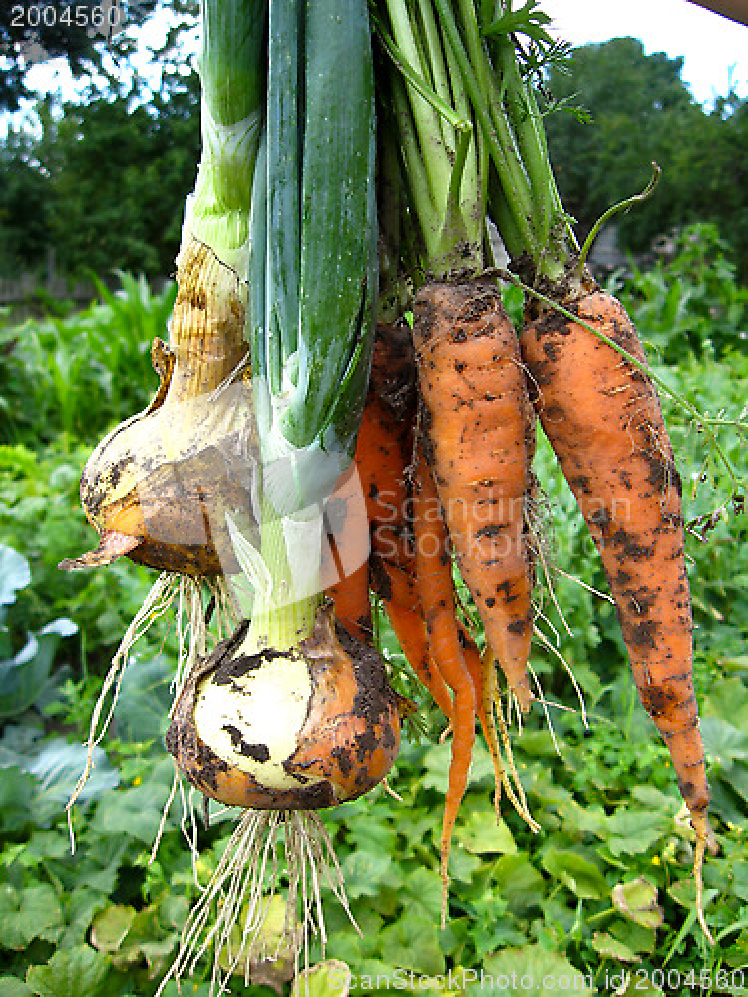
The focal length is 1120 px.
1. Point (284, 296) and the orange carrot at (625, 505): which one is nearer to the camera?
point (284, 296)
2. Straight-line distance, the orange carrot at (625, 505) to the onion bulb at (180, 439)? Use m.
0.144 meters
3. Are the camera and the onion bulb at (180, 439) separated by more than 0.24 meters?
yes
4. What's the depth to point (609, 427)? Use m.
0.359 meters
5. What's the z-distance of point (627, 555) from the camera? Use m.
0.369 meters
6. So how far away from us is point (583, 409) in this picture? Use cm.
35.9 centimeters
